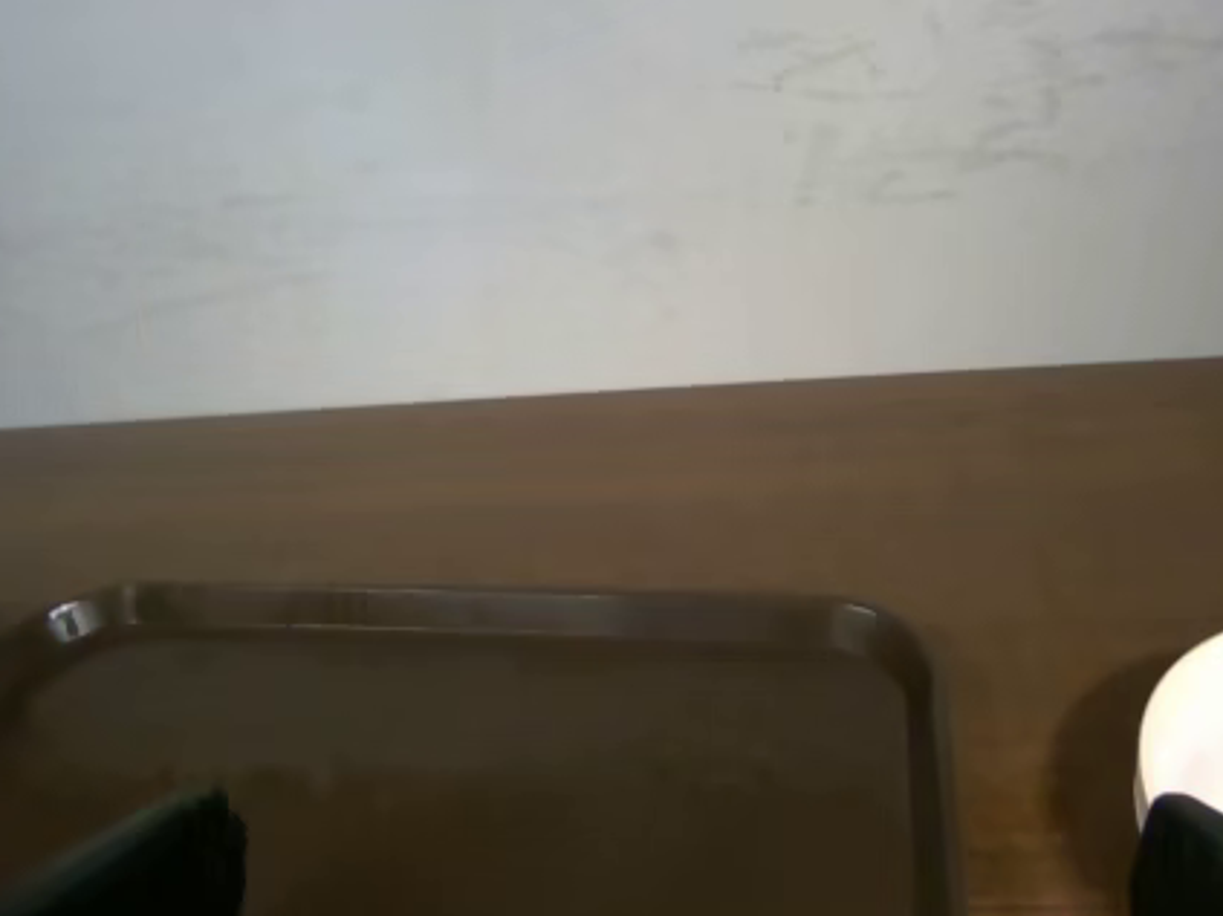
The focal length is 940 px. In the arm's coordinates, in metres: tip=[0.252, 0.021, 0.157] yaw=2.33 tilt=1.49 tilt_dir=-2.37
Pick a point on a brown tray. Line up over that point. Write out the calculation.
Brown tray: pixel (591, 796)
Going straight down, the gripper lands: below the image
Offset right in the image ≈ -0.051 m
Offset up in the image ≈ 0.166 m
Image right, in the arm's axes = (cos(yaw), sin(yaw)) = (cos(2.33), sin(2.33)) = (-0.688, 0.725)
Image up, in the arm's axes = (-sin(yaw), cos(yaw)) = (-0.725, -0.688)
Move = offset right × image right + offset up × image up = -0.051 × (-0.688, 0.725) + 0.166 × (-0.725, -0.688) = (-0.085, -0.151) m
Goal = tip + move = (0.252, 0.021) + (-0.085, -0.151) = (0.167, -0.130) m
Distance to move = √((-0.085)² + (-0.151)²) = 0.173 m
Already lined up (within 0.02 m)? 0.173 ≥ 0.02, so no
